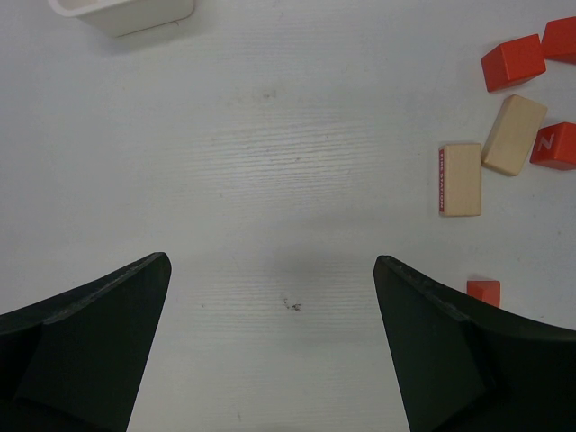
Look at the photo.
Input: How much approach distance remains between the fingertips and the tan block at pixel x=520, y=117?
Output: Approximately 16.2cm
Input: Horizontal alignment with the tan block at pixel x=520, y=117 requires moving which way, left or right?
Output: Right
Input: How far left or right should I steer the arm to line up with the small red cube at pixel x=515, y=62?
Output: 17.9cm right
Input: Depth of the small red cube at pixel x=515, y=62 from the viewer?
Output: Approximately 26.3cm
